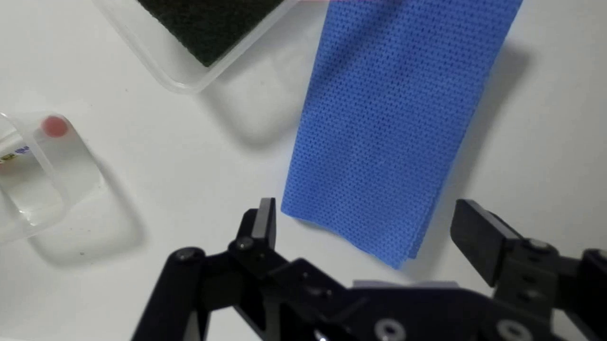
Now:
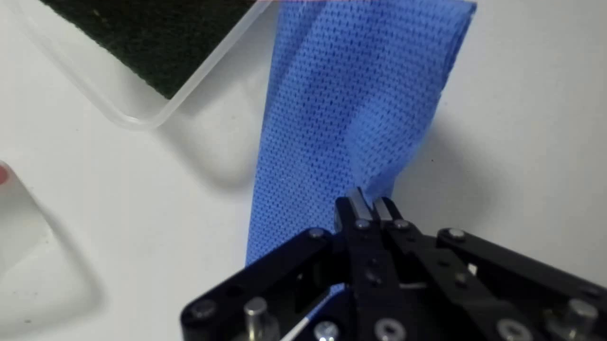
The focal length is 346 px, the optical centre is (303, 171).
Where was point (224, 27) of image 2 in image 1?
[259, 5]
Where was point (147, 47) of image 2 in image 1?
[193, 21]
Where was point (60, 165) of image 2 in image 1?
[112, 121]
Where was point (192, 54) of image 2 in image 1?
[231, 28]
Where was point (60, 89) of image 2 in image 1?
[113, 54]
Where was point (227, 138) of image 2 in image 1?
[257, 102]
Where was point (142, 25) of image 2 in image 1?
[189, 2]
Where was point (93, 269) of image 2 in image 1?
[137, 212]
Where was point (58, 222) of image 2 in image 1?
[108, 171]
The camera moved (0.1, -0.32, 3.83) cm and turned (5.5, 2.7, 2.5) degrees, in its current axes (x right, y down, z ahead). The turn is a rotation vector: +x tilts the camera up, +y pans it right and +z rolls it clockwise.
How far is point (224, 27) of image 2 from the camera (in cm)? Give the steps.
Match in image 1: (259, 5)
Lens distortion: small
With the camera's turn undone = (259, 5) rotated by (-5.5, -2.7, -2.5) degrees = (238, 45)
Shift in y = 45 - 27 = 18 px
Pixels from centre = 45 - 171 = -126 px
Depth = (focal length × move down - pixels from centre × move ahead) / shift = (346 × (-0.32) - (-126) × 3.83) / 18 = (-110.72 - (-482.58)) / 18 = 371.86 / 18 = 20.7 cm
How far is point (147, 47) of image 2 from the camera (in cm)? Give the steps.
Match in image 1: (193, 21)
Lens distortion: small
With the camera's turn undone = (193, 21) rotated by (-5.5, -2.7, -2.5) degrees = (173, 62)
Shift in x = 173 - 147 = 26 px
Pixels from centre = 173 - 303 = -130 px
Depth = (focal length × move right - pixels from centre × move ahead) / shift = (346 × 0.1 - (-130) × 3.83) / 26 = (34.6 - (-497.9)) / 26 = 532.5 / 26 = 20.5 cm
